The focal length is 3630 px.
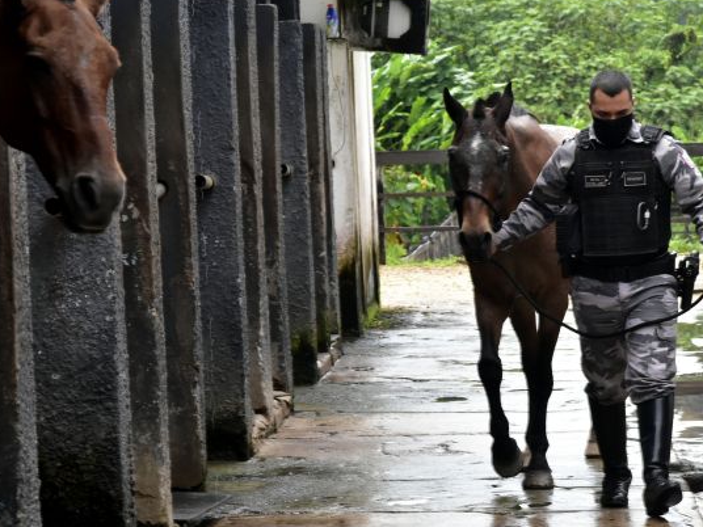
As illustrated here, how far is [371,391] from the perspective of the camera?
2227 cm

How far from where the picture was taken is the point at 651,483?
45.5 ft

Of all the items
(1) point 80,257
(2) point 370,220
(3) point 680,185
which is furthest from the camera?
(2) point 370,220

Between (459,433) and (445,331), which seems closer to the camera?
(459,433)

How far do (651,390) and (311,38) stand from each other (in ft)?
36.2

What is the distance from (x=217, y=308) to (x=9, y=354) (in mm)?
8032

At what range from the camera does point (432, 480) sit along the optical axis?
1601 cm

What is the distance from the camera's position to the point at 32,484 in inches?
380

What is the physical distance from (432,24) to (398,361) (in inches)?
2097

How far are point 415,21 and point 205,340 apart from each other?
1360 cm

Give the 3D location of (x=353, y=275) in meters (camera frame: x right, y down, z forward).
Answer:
(0.02, 0.10, 28.88)

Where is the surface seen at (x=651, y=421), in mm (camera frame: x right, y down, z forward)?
(1162, 613, 14085)

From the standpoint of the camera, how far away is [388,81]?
169 ft

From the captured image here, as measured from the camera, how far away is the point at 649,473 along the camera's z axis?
13914 millimetres

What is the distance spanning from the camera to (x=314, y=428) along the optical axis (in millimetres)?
19507

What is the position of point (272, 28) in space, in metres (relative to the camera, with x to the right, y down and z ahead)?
(-0.45, -1.34, 20.62)

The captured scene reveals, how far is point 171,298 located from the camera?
49.9ft

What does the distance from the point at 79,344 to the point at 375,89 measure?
39733 millimetres

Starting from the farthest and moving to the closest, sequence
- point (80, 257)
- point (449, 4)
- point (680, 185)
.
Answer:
point (449, 4) > point (680, 185) > point (80, 257)

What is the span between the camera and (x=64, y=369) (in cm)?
1187

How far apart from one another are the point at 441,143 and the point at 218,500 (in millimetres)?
33294

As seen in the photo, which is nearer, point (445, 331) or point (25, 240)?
point (25, 240)

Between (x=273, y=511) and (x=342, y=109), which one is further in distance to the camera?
(x=342, y=109)
